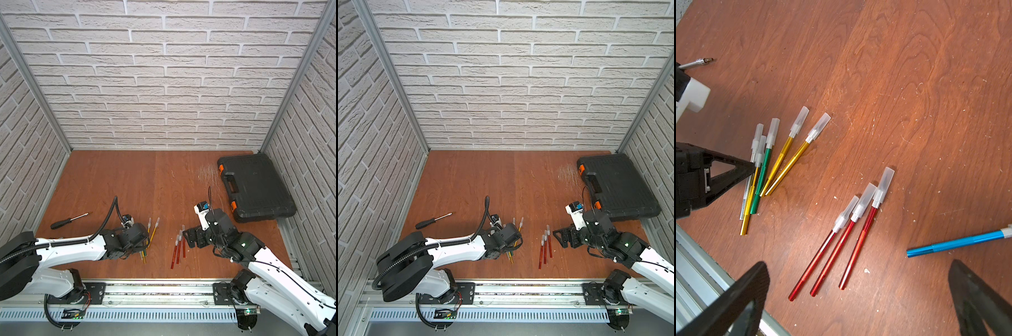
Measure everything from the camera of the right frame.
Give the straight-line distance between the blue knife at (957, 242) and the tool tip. It measures 13.8 centimetres.
